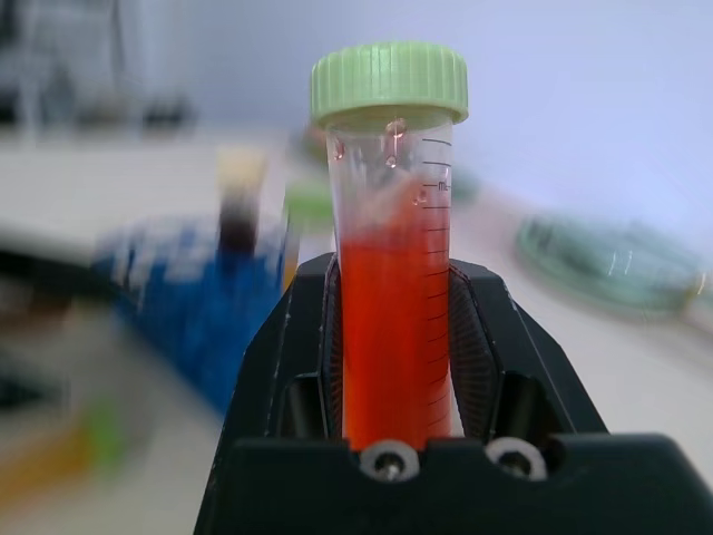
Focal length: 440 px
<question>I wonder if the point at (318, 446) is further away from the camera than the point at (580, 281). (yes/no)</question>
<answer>No</answer>
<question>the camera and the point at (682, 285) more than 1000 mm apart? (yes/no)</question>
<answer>No</answer>
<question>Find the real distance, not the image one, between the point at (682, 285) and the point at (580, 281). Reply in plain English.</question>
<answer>roughly 88 mm</answer>
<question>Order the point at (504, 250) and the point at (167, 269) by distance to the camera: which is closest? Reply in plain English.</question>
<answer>the point at (167, 269)</answer>
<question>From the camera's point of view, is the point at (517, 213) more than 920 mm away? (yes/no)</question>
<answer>No</answer>
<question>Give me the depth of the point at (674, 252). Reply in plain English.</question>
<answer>It's roughly 508 mm from the lens.</answer>
